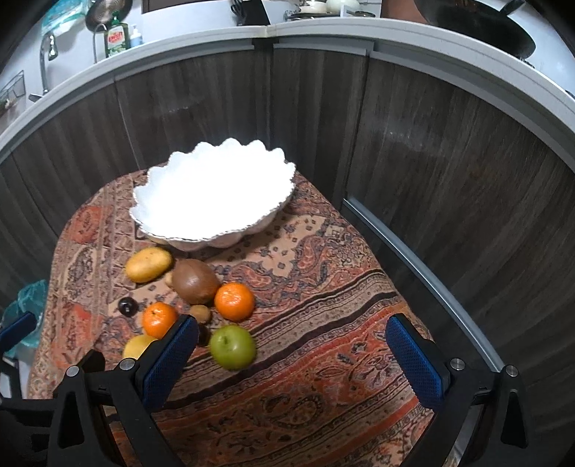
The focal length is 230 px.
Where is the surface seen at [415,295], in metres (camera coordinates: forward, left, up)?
(0.416, -0.270, -0.128)

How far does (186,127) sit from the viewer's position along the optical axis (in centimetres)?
57.2

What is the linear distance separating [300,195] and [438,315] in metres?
0.37

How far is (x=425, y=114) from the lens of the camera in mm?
260

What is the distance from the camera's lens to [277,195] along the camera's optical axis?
0.37 metres

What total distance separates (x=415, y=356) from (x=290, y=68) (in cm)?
62.7

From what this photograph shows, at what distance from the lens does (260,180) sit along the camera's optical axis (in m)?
0.42

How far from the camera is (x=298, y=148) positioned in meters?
0.61

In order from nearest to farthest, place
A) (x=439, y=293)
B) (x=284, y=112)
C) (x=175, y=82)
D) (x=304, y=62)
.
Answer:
(x=439, y=293), (x=304, y=62), (x=175, y=82), (x=284, y=112)

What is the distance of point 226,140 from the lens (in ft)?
1.47

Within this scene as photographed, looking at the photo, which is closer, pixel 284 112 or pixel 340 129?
pixel 340 129

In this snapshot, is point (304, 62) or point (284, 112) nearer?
point (304, 62)

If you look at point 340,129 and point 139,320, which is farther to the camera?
point 340,129

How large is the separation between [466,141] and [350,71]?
0.806 ft

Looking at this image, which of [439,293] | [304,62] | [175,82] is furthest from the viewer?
[175,82]

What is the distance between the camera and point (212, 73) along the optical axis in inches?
19.64

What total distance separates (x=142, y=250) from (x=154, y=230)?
0.04 meters

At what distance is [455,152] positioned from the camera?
0.799 feet

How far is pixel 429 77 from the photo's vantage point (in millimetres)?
222

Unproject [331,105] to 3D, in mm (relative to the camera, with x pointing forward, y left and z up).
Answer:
(424, -92, 272)

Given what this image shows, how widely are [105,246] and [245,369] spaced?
344 mm

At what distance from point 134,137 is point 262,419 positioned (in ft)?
2.29

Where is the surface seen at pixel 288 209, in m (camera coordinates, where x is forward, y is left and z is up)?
(0.392, -0.002, 0.042)
